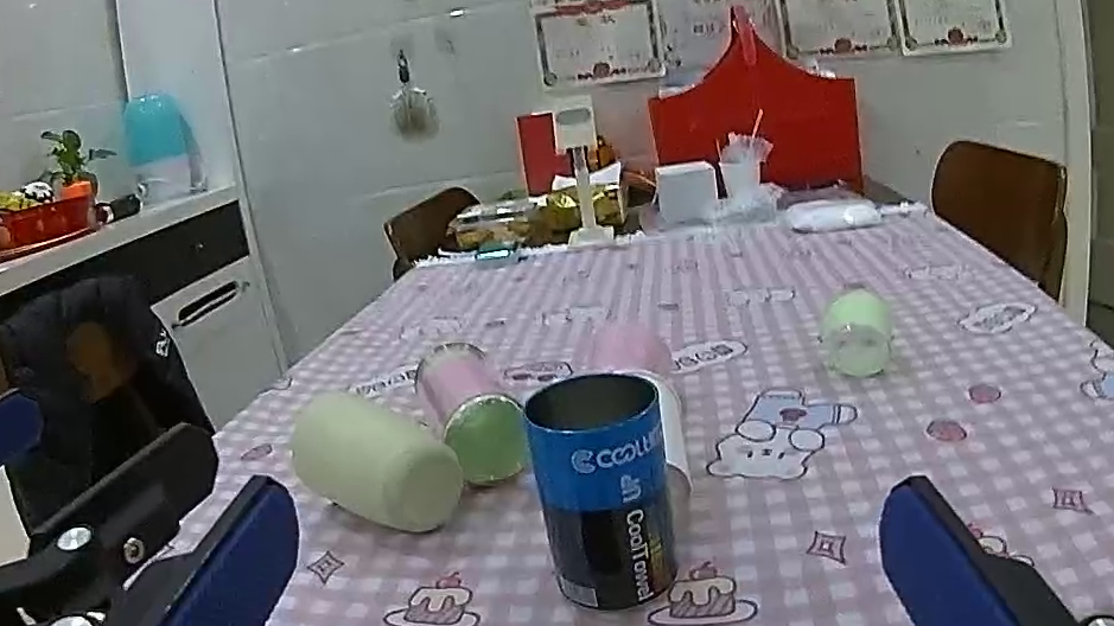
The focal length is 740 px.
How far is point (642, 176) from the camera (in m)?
1.503
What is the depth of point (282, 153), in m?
1.739
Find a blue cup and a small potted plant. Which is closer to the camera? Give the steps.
Blue cup: at (612, 466), depth ~ 32.1 cm
Small potted plant: at (71, 160), depth ~ 137.9 cm
Depths: 32.1 < 137.9
Closer to the camera: blue cup
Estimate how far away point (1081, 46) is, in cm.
141.7
